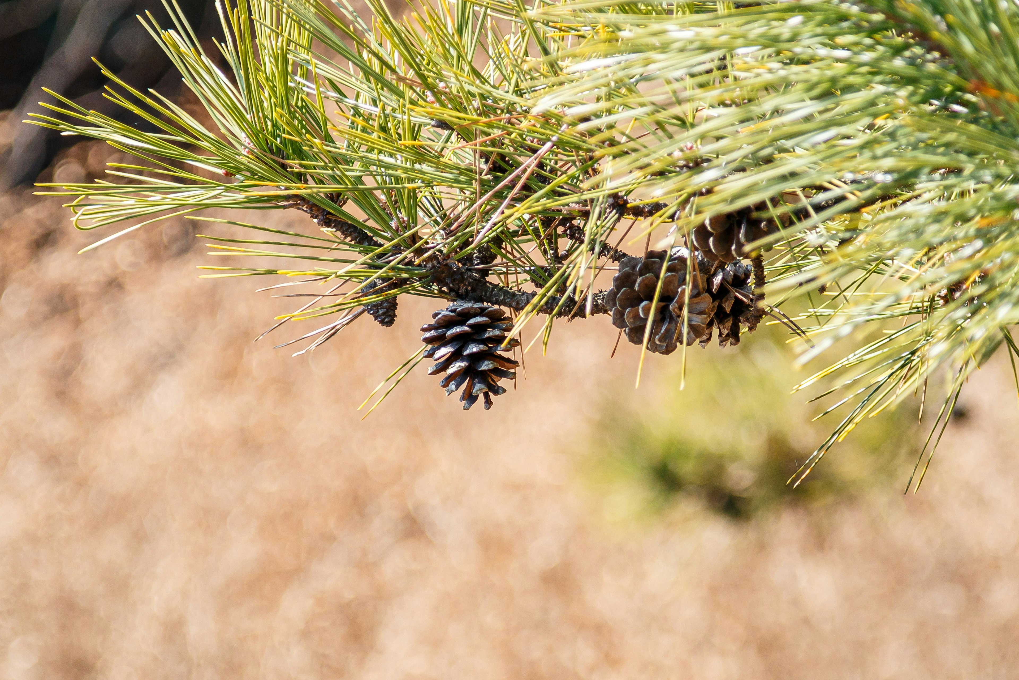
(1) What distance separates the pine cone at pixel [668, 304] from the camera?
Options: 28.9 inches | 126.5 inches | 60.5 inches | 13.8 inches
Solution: 13.8 inches
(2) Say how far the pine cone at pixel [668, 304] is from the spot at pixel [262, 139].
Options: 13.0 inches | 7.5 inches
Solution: 7.5 inches
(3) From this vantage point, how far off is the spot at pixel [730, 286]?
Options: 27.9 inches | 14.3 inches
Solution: 14.3 inches
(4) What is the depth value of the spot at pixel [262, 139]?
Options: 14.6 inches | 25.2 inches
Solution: 14.6 inches
